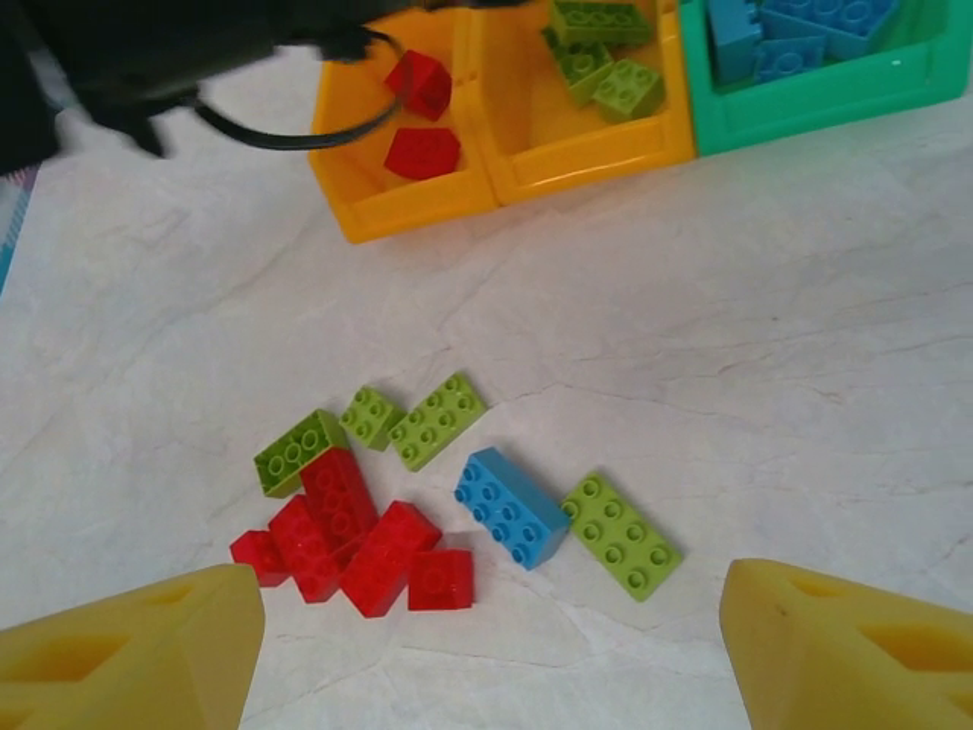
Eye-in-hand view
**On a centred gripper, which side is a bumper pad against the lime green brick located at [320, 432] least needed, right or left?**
Right.

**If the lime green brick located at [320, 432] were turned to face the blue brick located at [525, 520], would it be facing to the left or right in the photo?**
Right.

